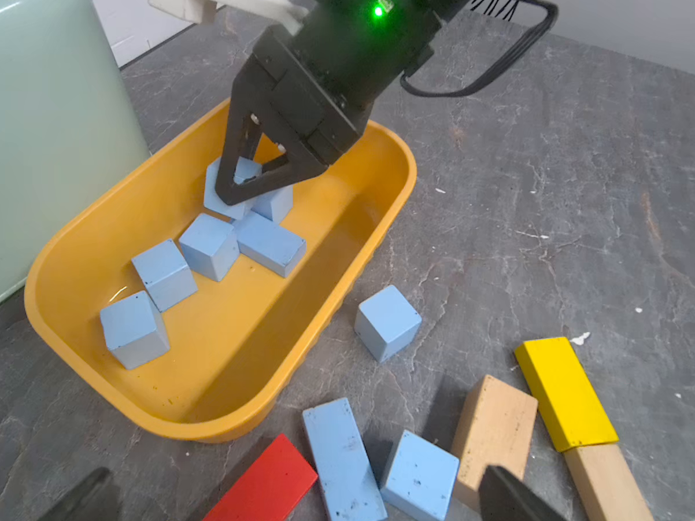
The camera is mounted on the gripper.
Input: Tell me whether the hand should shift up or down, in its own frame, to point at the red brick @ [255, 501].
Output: down
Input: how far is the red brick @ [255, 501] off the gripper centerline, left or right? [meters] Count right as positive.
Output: -0.022
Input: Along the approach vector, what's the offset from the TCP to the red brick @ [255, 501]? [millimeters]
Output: 63
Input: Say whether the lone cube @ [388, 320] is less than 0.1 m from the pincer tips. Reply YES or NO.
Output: NO
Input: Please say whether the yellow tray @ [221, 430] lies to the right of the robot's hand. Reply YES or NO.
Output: NO
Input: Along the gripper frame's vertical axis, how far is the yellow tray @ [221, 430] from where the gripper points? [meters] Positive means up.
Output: -0.054
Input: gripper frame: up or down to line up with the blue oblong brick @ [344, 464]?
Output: down
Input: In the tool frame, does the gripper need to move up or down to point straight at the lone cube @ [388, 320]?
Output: down
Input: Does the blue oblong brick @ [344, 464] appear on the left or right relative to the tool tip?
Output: right
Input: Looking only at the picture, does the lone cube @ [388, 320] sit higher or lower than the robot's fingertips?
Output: higher
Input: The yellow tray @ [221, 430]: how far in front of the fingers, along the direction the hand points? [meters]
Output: 0.058
